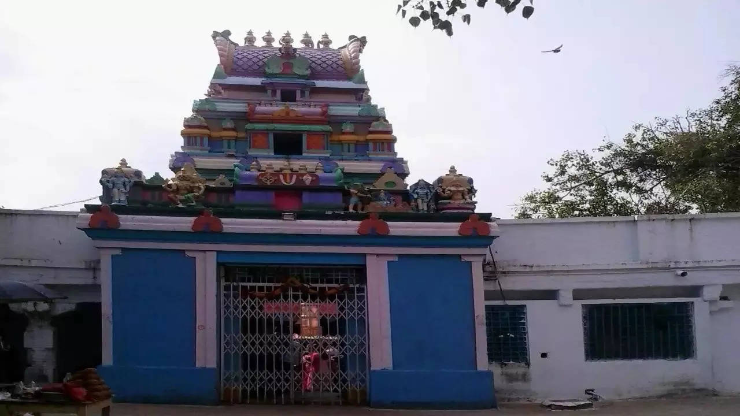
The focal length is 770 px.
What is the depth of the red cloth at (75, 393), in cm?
721.1
